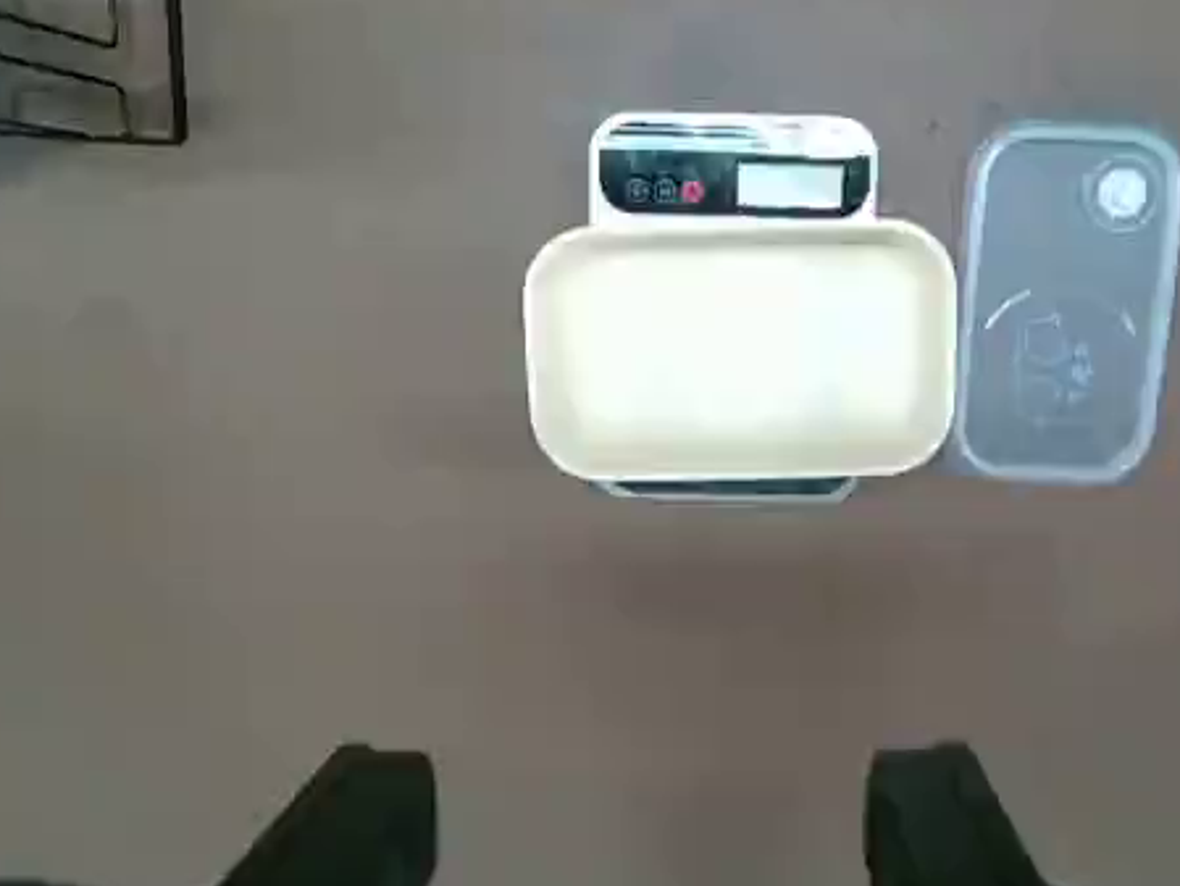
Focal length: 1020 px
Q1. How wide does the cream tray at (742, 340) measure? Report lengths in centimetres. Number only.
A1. 12.9

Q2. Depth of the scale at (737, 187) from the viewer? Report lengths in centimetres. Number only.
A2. 52.7

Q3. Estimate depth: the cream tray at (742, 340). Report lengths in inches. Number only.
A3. 20.4

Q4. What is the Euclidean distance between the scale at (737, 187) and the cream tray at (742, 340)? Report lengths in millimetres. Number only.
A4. 80

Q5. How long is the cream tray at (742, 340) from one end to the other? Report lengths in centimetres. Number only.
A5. 19.9

